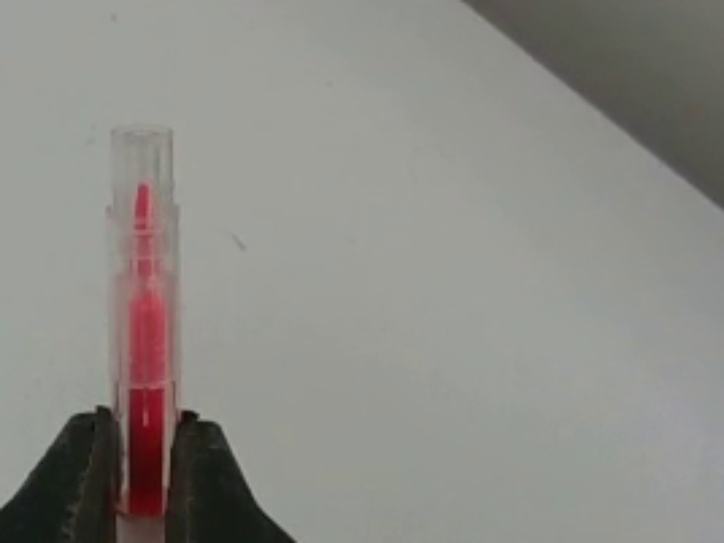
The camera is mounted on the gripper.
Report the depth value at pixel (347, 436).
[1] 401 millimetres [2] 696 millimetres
1
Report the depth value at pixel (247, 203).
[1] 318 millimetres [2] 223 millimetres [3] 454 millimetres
3
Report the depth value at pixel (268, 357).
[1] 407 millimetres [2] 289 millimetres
1
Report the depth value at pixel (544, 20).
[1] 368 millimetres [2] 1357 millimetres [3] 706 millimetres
3
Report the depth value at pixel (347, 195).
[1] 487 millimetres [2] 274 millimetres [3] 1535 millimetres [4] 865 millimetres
1
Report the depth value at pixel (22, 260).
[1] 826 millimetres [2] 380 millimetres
2
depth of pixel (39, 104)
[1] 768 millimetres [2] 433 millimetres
2
